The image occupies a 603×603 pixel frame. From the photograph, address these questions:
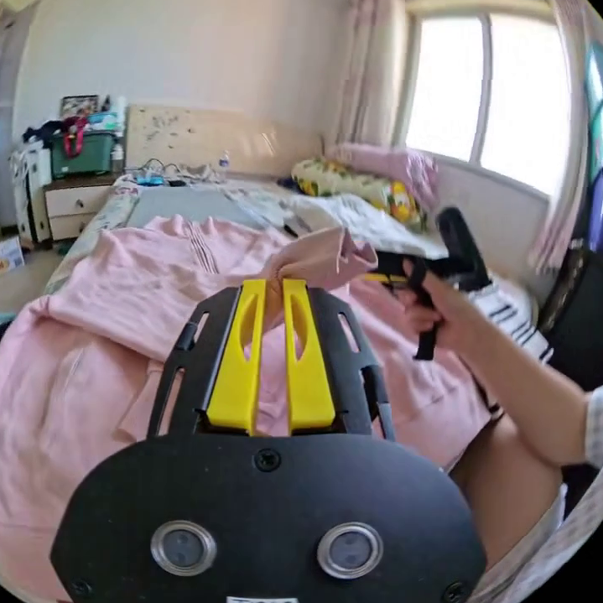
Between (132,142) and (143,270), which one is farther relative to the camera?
(132,142)

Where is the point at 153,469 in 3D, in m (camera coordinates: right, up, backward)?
(-0.034, -0.042, -0.042)

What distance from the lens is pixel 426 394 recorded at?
32.1 cm

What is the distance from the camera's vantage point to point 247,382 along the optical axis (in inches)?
2.87

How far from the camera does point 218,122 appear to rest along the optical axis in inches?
72.13

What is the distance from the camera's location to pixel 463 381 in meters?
0.36

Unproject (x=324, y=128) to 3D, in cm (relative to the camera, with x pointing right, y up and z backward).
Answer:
(34.3, 215.3, -246.0)

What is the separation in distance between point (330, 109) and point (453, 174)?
1706 millimetres

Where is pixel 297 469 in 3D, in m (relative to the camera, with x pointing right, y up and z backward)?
(0.000, -0.039, -0.048)

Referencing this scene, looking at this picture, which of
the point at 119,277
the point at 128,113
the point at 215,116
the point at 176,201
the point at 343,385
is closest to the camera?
the point at 343,385

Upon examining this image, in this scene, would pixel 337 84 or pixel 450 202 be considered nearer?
pixel 450 202

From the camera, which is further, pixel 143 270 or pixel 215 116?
pixel 215 116

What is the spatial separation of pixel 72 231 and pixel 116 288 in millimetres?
1736

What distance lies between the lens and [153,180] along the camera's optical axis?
135.6 centimetres

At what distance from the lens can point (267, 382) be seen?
0.855 feet

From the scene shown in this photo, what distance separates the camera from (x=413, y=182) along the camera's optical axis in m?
1.46

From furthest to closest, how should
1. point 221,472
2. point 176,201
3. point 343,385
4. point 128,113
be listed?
point 128,113, point 176,201, point 343,385, point 221,472

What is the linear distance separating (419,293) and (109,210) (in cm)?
125.4

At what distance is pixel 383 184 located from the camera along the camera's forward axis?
140.1 centimetres

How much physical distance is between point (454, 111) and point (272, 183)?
1.98 m

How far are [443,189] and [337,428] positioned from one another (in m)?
2.17

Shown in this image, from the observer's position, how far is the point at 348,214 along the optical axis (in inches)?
31.64

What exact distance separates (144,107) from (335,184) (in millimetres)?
1949
